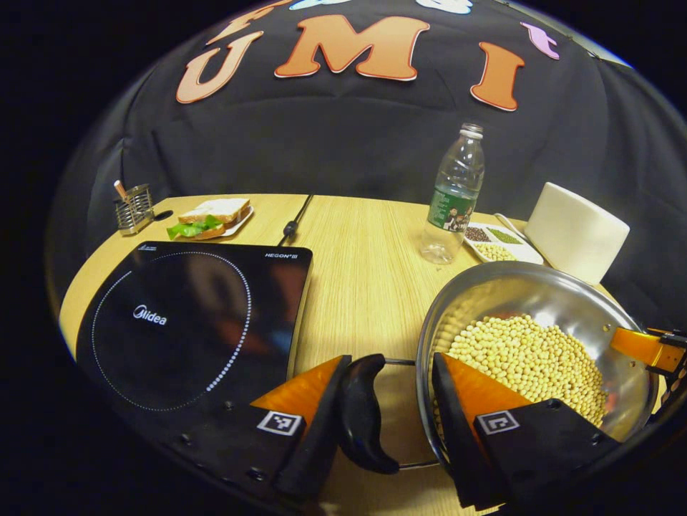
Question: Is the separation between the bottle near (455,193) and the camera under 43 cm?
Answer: yes

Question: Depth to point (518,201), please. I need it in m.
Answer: 0.516 m

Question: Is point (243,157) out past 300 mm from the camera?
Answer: yes

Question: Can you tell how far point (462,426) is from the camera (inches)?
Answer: 2.1 in

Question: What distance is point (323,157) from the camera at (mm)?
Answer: 498 mm

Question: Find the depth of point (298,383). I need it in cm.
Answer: 10.3 cm

